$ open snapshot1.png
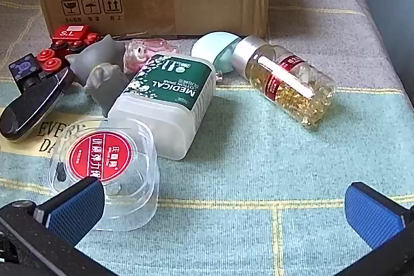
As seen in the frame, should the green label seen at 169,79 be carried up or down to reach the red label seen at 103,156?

down

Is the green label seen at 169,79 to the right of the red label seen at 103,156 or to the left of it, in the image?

right

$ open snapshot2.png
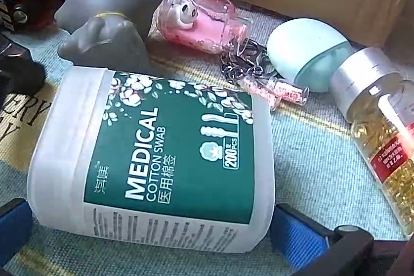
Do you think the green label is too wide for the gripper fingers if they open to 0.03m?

yes

